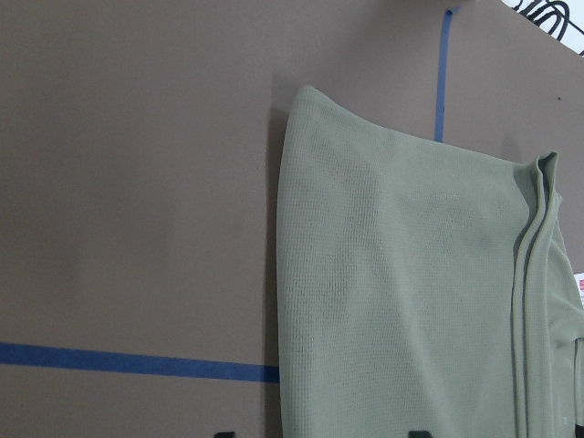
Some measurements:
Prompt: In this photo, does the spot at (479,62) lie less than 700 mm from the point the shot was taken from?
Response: yes

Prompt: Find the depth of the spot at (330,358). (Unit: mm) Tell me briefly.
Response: Roughly 288 mm.

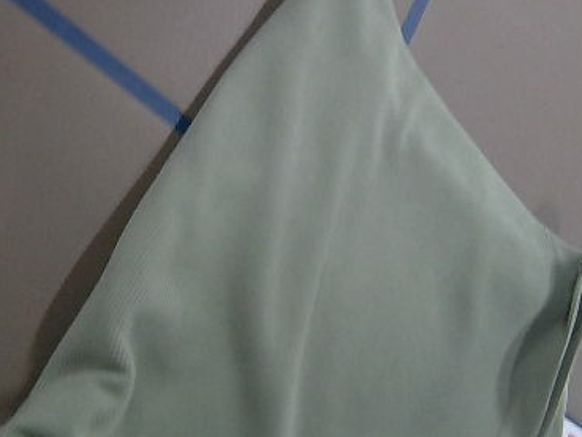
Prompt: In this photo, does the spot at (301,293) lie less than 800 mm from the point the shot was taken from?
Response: yes

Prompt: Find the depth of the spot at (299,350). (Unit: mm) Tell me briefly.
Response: Roughly 393 mm.

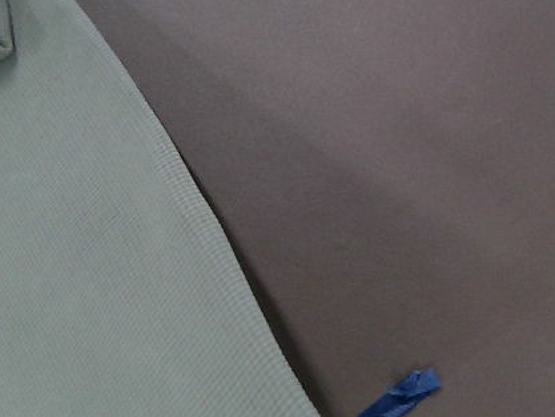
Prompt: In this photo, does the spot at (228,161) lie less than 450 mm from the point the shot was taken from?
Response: yes

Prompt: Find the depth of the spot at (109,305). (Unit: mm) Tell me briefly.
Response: Roughly 249 mm.

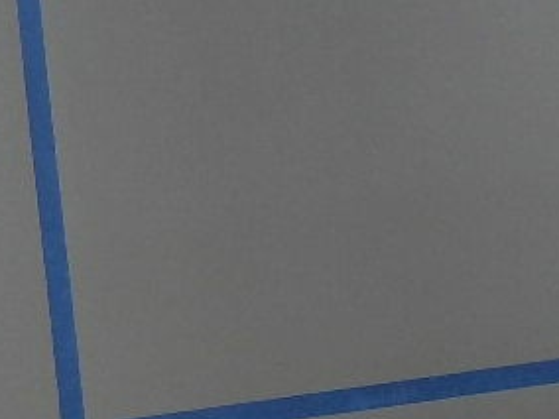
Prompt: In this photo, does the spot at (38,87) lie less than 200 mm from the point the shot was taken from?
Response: no

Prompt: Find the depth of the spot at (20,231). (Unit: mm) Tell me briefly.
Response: Roughly 393 mm.

